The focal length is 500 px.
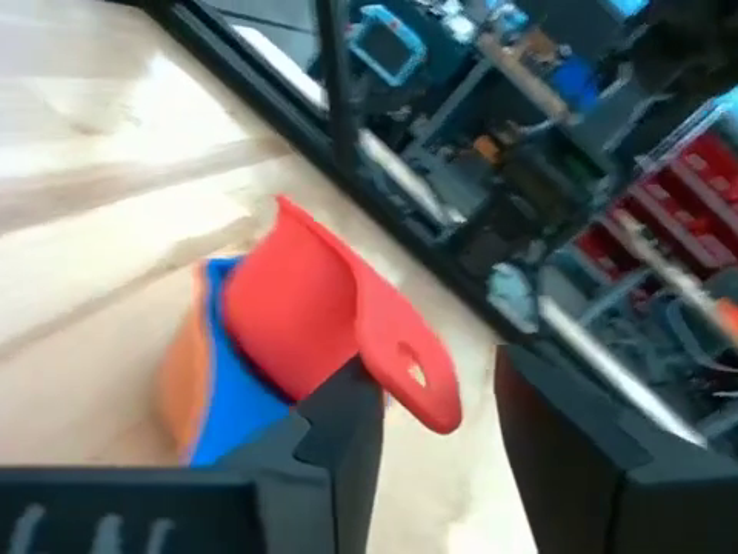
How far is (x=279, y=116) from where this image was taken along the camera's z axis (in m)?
0.429

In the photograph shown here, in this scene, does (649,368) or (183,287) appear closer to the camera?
(183,287)

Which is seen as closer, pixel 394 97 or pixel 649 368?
pixel 394 97

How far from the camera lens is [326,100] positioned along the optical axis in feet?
1.325

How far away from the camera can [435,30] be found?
2.260m

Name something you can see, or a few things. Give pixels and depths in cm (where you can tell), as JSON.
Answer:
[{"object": "blue cup", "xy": [228, 391], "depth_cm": 14.8}, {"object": "red handle", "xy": [411, 370]}, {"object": "red cup", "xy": [299, 308], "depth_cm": 14.2}]

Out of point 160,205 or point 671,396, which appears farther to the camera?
point 671,396

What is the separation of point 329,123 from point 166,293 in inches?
9.15

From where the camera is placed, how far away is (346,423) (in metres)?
0.070

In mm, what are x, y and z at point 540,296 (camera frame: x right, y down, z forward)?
(154, 17, 440)

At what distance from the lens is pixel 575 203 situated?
1.198ft

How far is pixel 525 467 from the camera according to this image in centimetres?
8.7

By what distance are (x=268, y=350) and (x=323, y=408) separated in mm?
76

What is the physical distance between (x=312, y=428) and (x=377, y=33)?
2.474 meters

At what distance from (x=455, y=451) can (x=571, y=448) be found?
230 millimetres

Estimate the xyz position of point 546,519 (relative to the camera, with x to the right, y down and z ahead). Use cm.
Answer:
(2.9, 3.9, 7.8)

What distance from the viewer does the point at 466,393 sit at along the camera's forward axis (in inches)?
13.17

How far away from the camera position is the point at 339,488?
6.2cm
